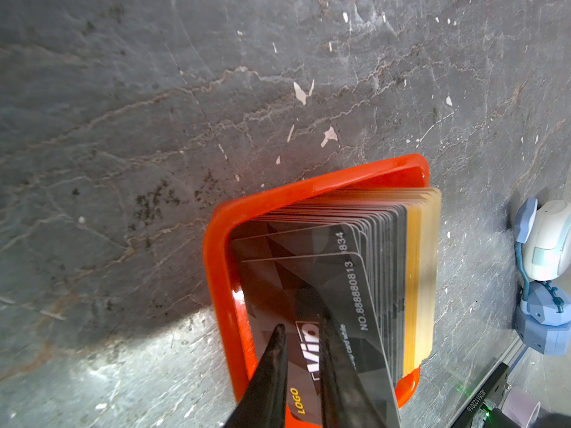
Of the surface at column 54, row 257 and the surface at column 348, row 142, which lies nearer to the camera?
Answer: the surface at column 54, row 257
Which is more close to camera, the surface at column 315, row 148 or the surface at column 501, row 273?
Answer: the surface at column 315, row 148
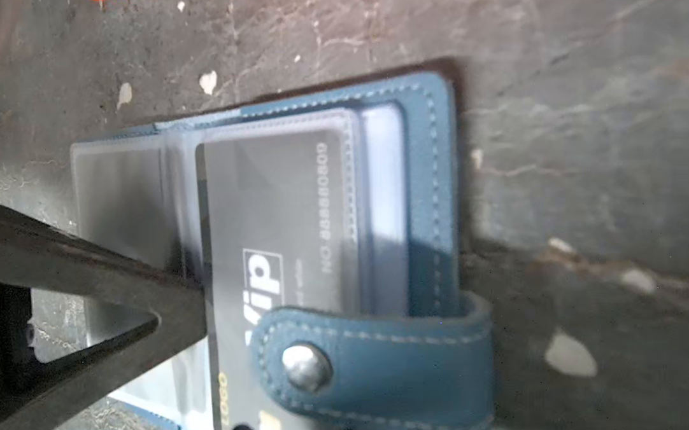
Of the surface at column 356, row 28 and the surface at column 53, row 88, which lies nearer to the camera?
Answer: the surface at column 356, row 28
